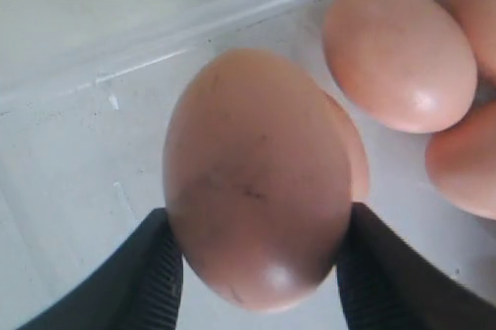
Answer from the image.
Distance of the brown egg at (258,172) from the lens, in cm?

~9.9 centimetres

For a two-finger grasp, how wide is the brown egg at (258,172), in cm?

~4.2 centimetres

